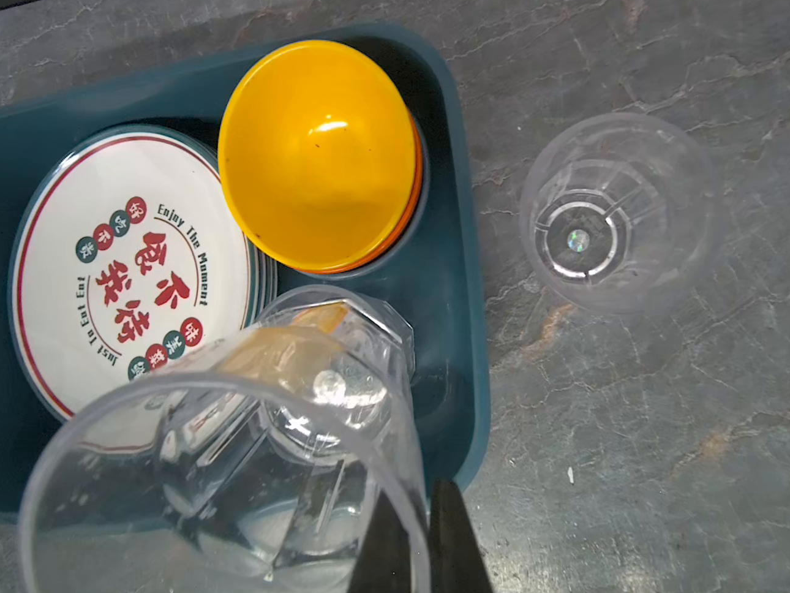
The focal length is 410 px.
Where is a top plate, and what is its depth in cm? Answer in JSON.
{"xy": [129, 277], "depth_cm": 29.6}
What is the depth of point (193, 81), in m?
0.25
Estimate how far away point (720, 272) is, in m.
0.25
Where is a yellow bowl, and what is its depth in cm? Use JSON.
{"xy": [316, 144], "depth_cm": 24.8}
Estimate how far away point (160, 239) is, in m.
0.29
